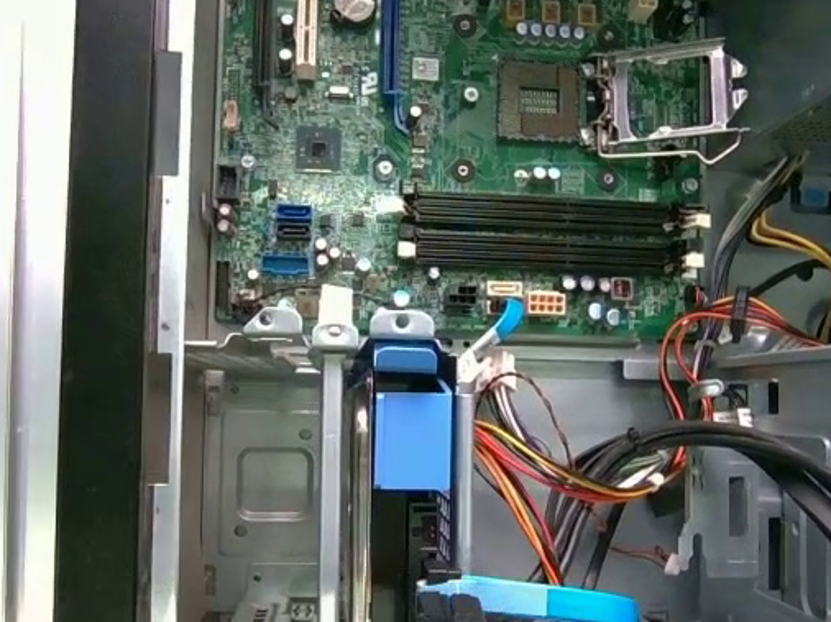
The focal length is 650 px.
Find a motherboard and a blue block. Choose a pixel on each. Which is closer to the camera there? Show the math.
Motherboard: pixel (414, 161), depth: about 32.4 cm
Blue block: pixel (414, 422), depth: about 17.6 cm
Comparison: 17.6 < 32.4
Closer to the camera: blue block
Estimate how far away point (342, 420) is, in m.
0.179
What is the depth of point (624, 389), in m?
0.340
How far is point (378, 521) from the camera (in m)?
0.179
